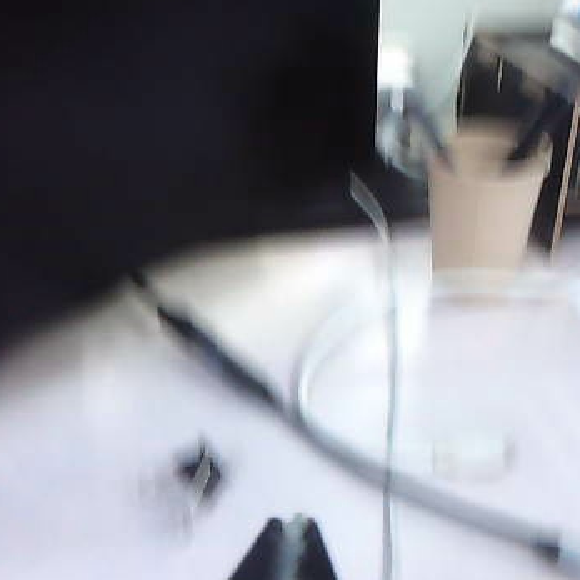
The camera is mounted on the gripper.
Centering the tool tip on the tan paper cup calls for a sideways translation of 71 millimetres to the right.
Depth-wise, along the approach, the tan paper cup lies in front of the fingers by 325 millimetres.
